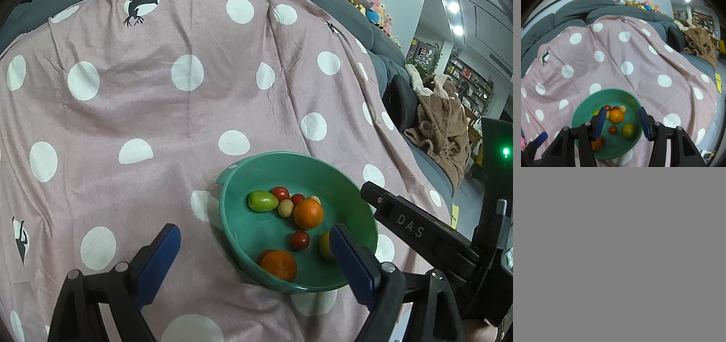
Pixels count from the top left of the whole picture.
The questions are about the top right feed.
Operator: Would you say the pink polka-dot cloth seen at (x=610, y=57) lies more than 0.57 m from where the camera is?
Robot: No.
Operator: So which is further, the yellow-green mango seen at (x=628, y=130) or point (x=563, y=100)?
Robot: point (x=563, y=100)
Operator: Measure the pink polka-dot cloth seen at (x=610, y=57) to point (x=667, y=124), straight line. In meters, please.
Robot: 0.406
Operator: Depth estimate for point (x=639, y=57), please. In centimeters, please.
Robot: 37.3
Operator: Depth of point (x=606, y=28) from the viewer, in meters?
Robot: 0.354
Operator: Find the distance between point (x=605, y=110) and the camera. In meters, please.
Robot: 0.114
